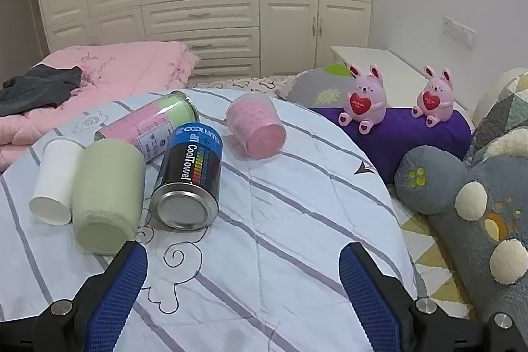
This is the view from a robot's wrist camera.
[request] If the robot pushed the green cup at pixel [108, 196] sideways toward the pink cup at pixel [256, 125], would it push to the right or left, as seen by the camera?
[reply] right
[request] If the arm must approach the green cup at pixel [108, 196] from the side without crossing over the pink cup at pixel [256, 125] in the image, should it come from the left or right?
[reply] left
